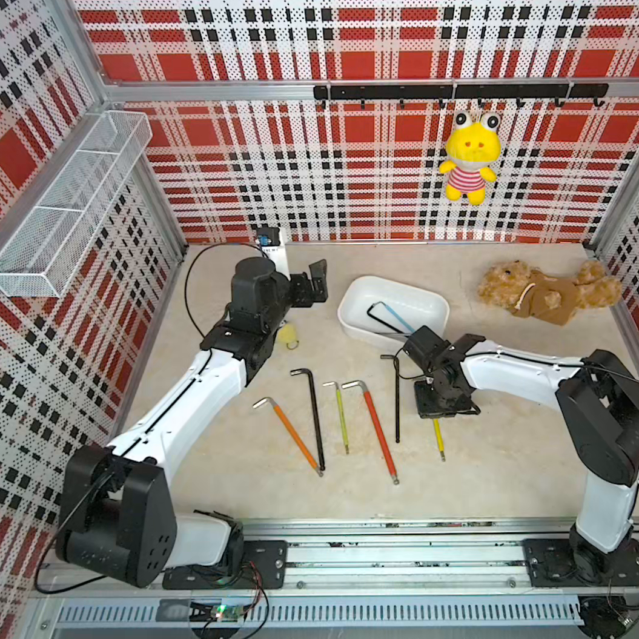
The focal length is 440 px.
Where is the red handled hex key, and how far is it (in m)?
(377, 422), 0.912 m
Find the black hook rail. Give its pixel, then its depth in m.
(556, 91), 0.917 m
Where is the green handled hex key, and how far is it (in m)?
(326, 383), 0.970 m
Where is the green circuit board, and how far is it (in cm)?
(226, 611), 70.4 cm
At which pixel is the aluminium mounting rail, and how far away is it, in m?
(341, 576), 0.742 m
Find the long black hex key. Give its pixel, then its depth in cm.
(320, 450), 87.5 cm
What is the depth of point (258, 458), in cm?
87.5
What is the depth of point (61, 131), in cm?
81.8
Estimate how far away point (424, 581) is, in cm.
74.0
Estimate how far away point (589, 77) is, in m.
0.901
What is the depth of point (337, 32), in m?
0.844
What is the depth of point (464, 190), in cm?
103.8
